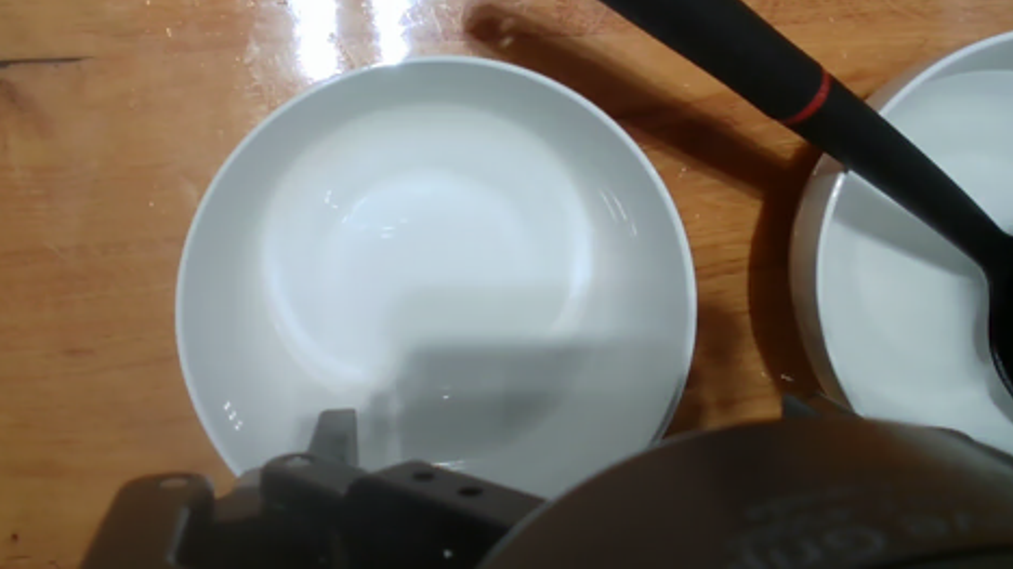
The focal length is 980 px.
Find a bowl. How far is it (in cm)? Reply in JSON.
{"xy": [433, 278], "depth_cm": 41.8}
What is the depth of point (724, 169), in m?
0.428
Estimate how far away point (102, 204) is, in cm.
42.8
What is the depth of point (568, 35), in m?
0.426
